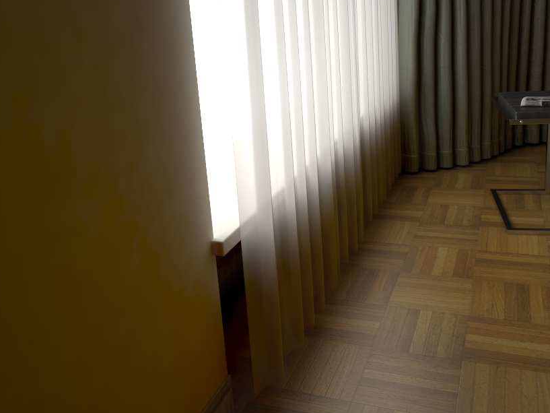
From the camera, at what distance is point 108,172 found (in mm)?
1055

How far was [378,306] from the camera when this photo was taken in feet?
6.78

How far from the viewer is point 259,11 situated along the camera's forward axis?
4.71 ft

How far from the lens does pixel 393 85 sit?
3.09m

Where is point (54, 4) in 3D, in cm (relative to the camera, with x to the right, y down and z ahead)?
(-34, -31, 89)

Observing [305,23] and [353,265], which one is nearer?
[305,23]

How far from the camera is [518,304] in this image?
6.61 ft

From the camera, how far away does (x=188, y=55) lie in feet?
4.23

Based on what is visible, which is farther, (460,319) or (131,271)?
(460,319)

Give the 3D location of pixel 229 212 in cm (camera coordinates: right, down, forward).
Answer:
(-12, 2, 163)

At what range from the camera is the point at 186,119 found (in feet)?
4.27

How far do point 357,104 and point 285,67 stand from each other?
2.68 feet

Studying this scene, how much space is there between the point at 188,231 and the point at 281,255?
1.26 ft

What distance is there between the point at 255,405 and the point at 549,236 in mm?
1537

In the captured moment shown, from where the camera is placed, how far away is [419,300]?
2083 mm

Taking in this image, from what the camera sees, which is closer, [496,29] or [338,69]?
[338,69]

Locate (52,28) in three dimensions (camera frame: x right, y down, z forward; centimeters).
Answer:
(-35, -28, 89)

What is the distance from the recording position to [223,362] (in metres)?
1.56

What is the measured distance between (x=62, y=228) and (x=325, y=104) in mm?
1136

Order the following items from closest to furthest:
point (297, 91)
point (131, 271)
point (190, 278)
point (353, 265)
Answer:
point (131, 271) < point (190, 278) < point (297, 91) < point (353, 265)

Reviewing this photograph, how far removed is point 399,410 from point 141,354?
2.37 ft

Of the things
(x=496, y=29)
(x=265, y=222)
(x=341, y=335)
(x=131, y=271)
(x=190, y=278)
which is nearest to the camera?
(x=131, y=271)

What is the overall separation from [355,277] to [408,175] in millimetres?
1319
